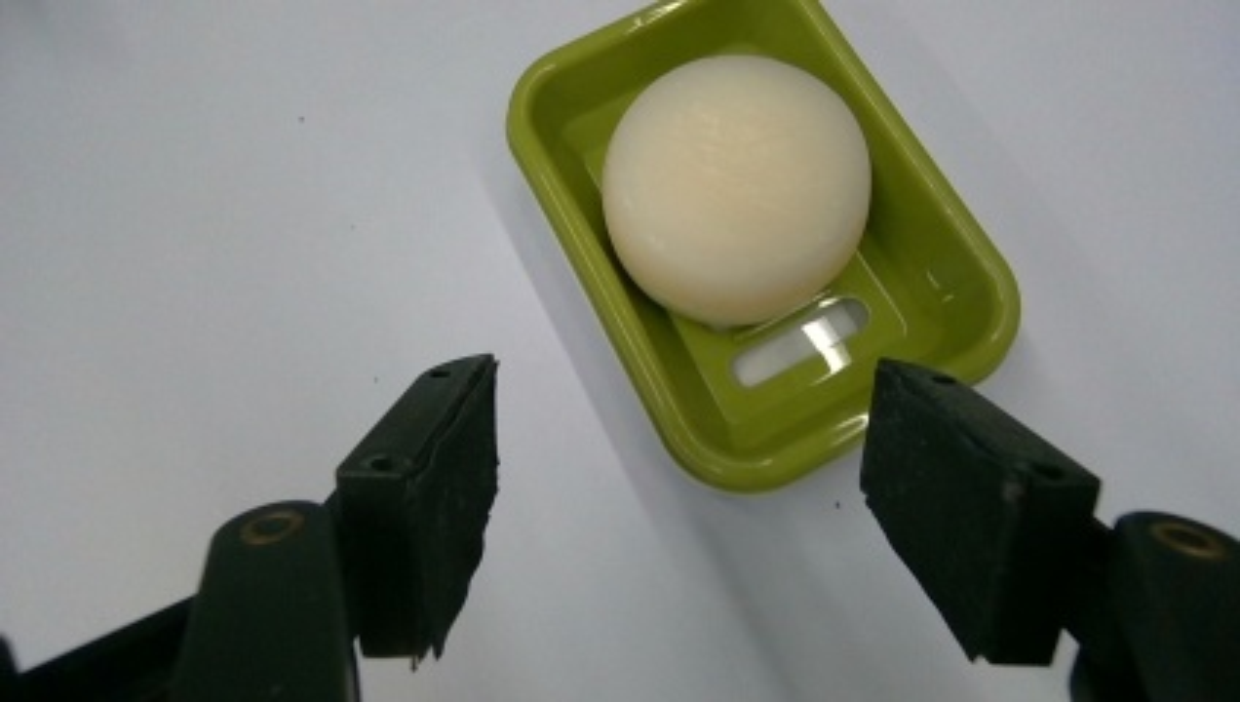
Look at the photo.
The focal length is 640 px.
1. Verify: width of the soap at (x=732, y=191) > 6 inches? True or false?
False
